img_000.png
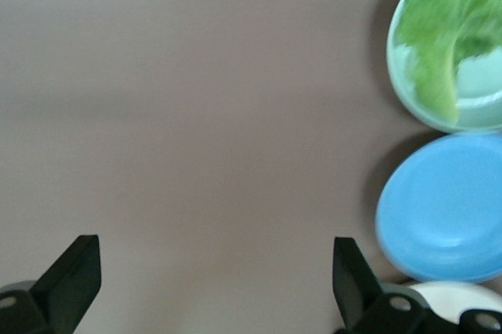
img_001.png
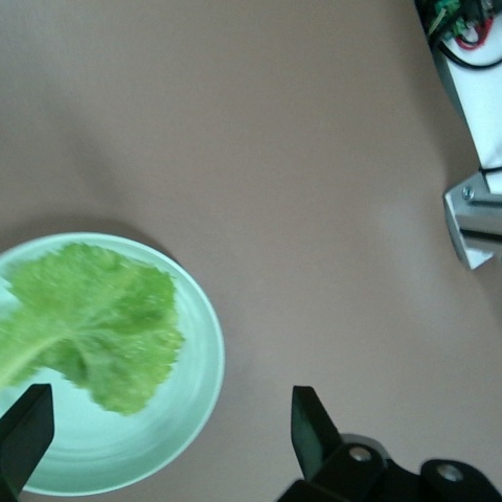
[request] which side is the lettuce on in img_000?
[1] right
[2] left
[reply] [1] right
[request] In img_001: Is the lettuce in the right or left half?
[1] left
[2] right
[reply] [1] left
